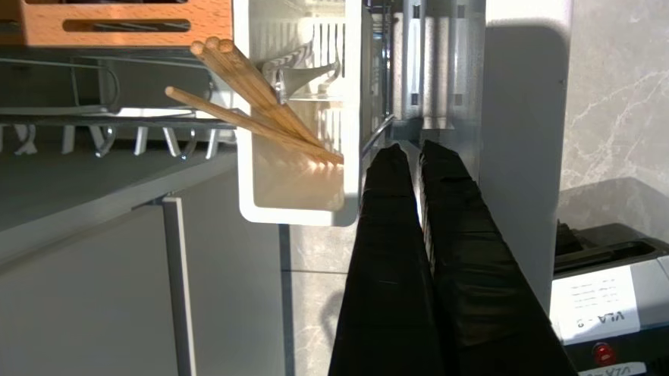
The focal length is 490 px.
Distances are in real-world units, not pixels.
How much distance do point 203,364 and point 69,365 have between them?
0.212 m

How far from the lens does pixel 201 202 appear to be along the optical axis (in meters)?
0.575

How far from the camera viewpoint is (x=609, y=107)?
769mm

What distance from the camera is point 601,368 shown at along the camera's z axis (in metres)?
0.632

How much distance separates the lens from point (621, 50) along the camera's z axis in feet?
2.455

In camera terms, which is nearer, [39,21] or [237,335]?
[39,21]

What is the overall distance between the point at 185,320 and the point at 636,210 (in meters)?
0.722

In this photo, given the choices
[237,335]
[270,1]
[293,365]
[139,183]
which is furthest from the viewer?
[293,365]

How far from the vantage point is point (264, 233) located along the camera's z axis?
765mm

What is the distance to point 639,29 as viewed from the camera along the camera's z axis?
737mm

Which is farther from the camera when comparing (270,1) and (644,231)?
(644,231)

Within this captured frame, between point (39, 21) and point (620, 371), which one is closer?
point (39, 21)

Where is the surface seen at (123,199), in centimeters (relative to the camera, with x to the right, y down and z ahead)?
(-18.5, 1.0, 44.9)

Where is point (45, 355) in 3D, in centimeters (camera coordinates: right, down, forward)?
(-19.3, 11.2, 34.4)

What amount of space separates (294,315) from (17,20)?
2.317 feet

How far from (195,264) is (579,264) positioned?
489mm

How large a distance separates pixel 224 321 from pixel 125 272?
0.213 metres

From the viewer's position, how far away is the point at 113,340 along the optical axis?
41.1 centimetres

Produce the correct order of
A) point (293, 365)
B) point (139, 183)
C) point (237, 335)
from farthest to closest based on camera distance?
point (293, 365) → point (237, 335) → point (139, 183)

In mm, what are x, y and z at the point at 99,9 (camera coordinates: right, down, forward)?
(-154, -118, 337)

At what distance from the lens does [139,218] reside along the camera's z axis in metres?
0.454

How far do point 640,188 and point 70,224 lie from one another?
81.5 cm

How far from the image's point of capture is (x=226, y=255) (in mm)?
625
